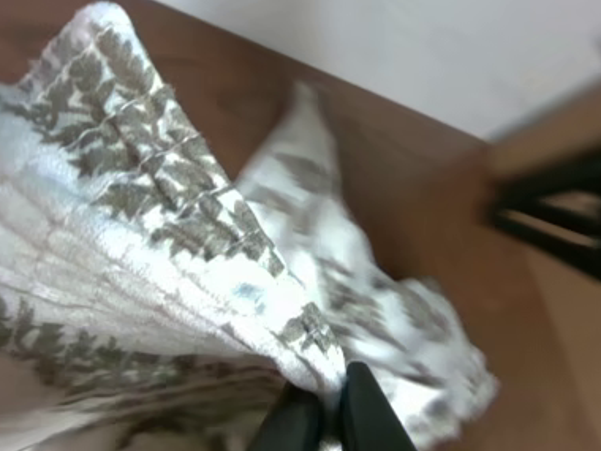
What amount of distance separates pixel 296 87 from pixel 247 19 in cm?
10.5

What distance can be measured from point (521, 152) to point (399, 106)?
0.306 metres

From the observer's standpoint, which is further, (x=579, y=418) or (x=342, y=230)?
(x=579, y=418)

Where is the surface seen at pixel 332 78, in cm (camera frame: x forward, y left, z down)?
(72.5, -4.7, -21.0)

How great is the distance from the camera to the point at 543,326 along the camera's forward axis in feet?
2.955

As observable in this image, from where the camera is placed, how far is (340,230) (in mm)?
534

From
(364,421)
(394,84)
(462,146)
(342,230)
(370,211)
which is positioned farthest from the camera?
(462,146)

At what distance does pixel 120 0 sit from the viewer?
1.627 ft

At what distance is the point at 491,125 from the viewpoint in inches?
39.59

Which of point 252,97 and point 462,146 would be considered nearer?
point 252,97

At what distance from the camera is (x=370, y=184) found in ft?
2.242

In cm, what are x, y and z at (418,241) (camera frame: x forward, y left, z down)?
(71.2, -16.5, 2.2)

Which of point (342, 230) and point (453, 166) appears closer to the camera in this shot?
point (342, 230)

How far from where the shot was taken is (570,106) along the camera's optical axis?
924mm

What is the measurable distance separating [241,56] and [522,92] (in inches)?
22.43

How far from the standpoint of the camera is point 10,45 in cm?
39.7

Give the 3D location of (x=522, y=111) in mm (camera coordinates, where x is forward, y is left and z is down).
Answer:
(977, -436, -223)

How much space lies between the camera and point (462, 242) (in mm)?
807

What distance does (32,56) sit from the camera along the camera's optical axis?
405mm

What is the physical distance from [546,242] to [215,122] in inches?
13.91

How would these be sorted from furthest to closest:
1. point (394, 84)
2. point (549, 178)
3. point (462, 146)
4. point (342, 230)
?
point (462, 146) > point (394, 84) > point (342, 230) > point (549, 178)

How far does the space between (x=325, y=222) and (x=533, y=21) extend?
0.471 meters

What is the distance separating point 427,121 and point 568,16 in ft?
0.891
